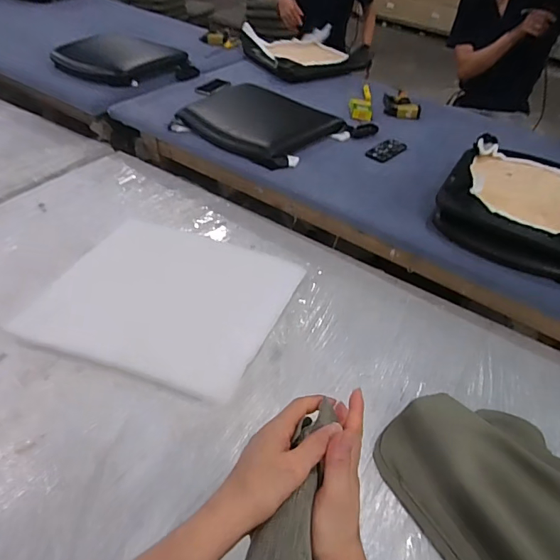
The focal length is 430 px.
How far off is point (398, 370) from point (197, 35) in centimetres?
206.2

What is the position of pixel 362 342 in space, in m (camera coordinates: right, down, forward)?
(0.213, 0.162, 1.079)

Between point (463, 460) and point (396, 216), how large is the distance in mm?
720

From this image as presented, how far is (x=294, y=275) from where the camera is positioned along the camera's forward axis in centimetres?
122.0

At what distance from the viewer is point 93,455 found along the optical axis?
0.848 metres

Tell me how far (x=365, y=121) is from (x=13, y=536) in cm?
163.0

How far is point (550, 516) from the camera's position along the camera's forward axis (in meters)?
0.695

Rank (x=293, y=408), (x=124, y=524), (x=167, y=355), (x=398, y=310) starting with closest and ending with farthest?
1. (x=293, y=408)
2. (x=124, y=524)
3. (x=167, y=355)
4. (x=398, y=310)

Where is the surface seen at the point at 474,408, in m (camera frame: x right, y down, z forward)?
(0.439, 0.292, 0.924)

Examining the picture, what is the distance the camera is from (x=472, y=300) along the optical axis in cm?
119.3

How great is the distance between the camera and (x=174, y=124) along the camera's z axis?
1.604 meters

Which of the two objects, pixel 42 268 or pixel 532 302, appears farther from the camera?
pixel 42 268

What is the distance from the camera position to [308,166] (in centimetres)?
150.4

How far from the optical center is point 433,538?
0.726m

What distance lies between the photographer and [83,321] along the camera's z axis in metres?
1.092

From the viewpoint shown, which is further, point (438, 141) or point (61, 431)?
point (438, 141)

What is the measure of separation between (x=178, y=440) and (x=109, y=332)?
35.2 cm

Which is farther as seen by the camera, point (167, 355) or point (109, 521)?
point (167, 355)

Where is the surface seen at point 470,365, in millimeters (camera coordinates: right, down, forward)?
(470, 213, 1020)

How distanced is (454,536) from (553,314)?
65.5cm

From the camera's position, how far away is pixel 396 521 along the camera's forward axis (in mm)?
754

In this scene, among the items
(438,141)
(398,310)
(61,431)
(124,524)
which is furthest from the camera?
(438,141)

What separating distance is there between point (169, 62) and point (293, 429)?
6.473ft
